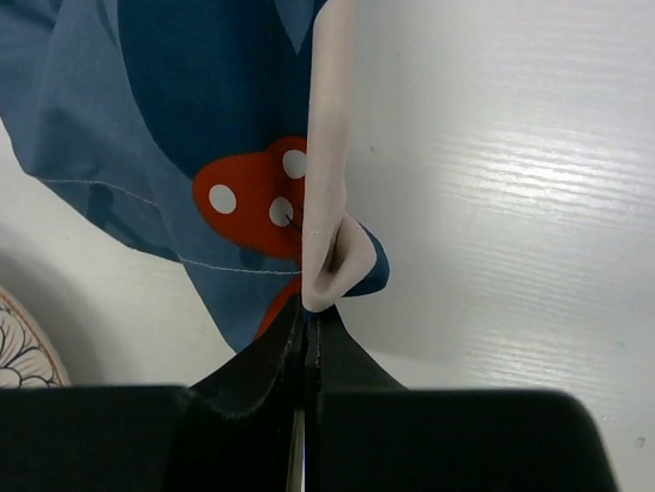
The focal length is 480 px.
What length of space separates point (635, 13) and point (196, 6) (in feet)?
0.575

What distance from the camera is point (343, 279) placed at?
13.5 cm

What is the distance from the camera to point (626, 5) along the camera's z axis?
0.192 meters

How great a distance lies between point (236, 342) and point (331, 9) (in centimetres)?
12.3

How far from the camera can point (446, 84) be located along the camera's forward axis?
208 millimetres

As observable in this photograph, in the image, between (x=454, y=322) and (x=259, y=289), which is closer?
(x=259, y=289)

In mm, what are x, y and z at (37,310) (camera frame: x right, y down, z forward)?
(-159, 35, 259)

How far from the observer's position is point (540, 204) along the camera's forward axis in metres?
0.207

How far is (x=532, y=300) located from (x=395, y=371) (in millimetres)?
71

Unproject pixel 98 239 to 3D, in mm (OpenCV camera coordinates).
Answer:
(-119, -3, 246)

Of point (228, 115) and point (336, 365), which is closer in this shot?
point (336, 365)

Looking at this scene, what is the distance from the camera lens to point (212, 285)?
17.3 cm

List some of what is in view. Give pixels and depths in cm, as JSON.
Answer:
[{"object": "mat", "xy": [184, 94], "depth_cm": 14.9}]

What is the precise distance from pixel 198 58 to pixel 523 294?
0.165 m

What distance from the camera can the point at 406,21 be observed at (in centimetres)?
20.7

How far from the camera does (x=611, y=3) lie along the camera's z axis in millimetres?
193

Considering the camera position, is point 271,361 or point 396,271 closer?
point 271,361

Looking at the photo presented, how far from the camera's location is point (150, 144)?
0.512 feet
